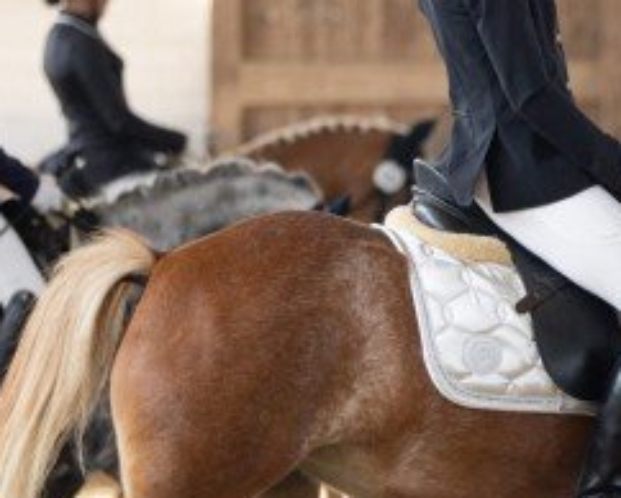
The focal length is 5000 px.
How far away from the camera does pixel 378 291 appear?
1079 centimetres

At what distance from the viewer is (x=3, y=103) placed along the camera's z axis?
29.2 metres

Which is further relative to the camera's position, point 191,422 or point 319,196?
point 319,196

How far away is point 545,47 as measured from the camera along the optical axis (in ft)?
35.5

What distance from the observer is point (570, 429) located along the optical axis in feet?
36.0

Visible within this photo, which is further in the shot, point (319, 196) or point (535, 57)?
point (319, 196)

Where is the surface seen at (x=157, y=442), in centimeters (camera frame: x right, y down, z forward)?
(-32, 40, 1046)

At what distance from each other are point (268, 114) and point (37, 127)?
1.42 m

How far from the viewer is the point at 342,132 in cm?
2108

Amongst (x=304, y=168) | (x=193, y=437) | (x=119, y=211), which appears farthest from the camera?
(x=304, y=168)

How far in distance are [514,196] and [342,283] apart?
45cm

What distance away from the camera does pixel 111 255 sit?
10919 millimetres

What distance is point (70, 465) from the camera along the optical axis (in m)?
14.2

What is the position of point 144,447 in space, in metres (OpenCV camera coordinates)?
(-0.35, 0.42, 10.48)

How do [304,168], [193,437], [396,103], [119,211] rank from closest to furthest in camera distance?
1. [193,437]
2. [119,211]
3. [304,168]
4. [396,103]

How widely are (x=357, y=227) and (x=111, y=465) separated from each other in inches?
173

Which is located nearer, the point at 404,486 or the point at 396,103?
the point at 404,486

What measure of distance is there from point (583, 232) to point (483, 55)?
0.45 m

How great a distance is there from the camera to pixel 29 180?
1504cm

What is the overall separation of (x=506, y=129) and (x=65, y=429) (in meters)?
1.16

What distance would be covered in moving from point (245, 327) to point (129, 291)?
86 centimetres

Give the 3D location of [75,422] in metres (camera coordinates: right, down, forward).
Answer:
(-0.52, 0.38, 11.00)

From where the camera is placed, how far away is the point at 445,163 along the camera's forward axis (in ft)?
36.8
